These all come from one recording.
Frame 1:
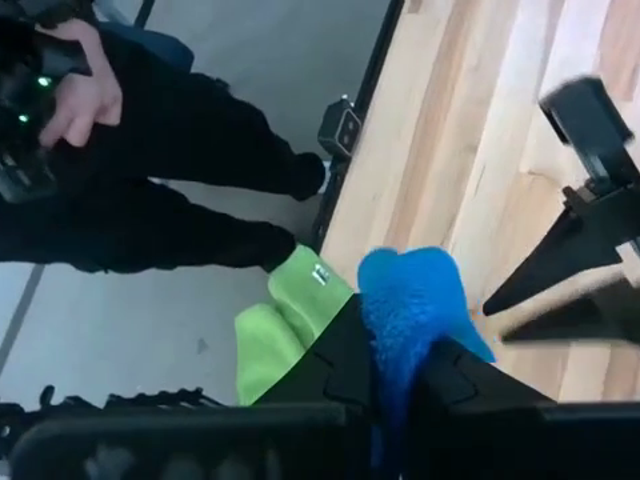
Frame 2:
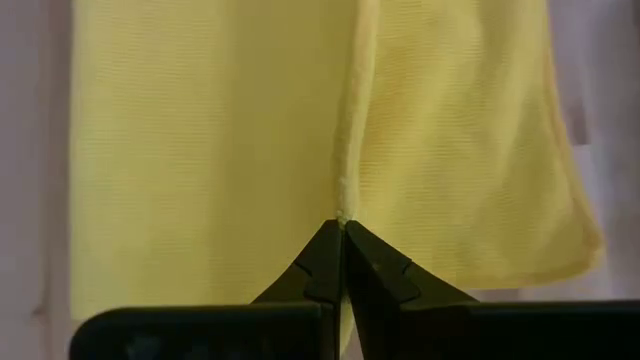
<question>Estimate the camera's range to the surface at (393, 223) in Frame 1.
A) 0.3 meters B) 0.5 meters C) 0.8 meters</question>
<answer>B</answer>
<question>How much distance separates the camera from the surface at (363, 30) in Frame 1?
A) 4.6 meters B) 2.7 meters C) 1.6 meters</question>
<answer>C</answer>
